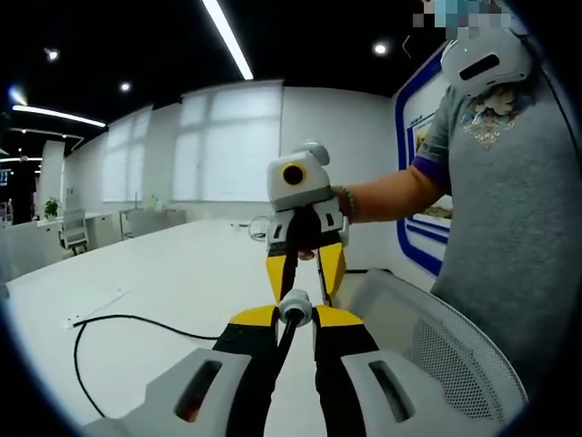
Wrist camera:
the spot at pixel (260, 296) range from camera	51 cm
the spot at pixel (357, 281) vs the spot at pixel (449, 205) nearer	The spot at pixel (449, 205)
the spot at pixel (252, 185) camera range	251 cm
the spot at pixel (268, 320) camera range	9 cm
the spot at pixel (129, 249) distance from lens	75 cm
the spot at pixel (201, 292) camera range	50 cm
